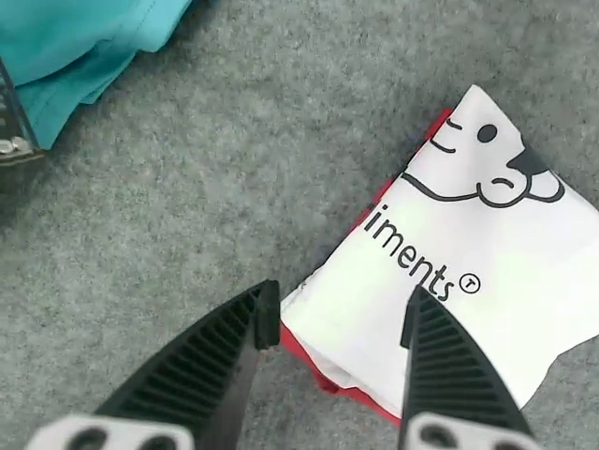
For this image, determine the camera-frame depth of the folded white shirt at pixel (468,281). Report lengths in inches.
9.7 in
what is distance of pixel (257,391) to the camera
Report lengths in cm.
27.6 cm
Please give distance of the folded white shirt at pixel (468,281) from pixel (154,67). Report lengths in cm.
21.3 cm
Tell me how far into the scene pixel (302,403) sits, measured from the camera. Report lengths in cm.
28.1 cm
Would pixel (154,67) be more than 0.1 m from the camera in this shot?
yes
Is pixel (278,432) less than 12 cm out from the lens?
no
